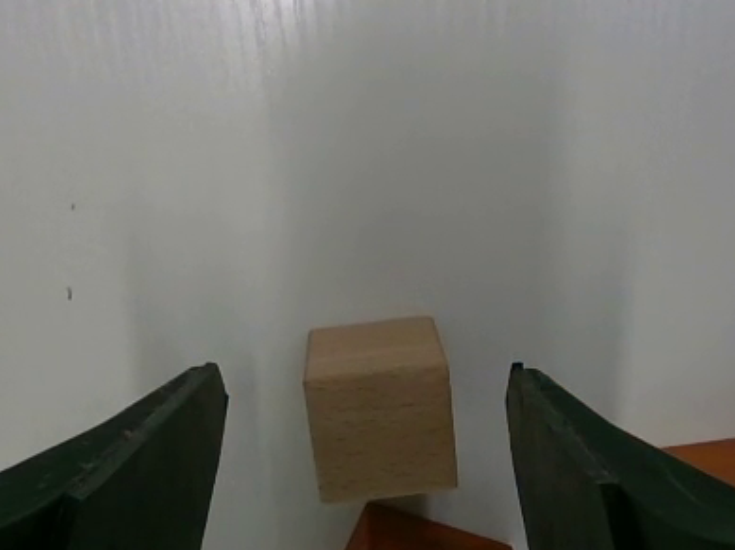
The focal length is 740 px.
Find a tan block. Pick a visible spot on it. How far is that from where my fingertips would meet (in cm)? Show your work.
Where the fingertips would meet: at (362, 388), depth ≈ 14.9 cm
Tan block: at (378, 397), depth ≈ 15.1 cm
Ahead = object depth - fingertip depth = 15.1 - 14.9 = 0.2 cm
Right of the fingertips ≈ 0.3 cm
Down from the fingertips ≈ 0.2 cm
Straight-line distance = sqrt(ahead^2 + right^2 + down^2) = sqrt(0.2^2 + 0.3^2 + 0.2^2) = 0.4 cm
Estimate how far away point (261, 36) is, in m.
0.155
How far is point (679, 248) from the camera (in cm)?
17.5
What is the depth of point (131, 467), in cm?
10.3
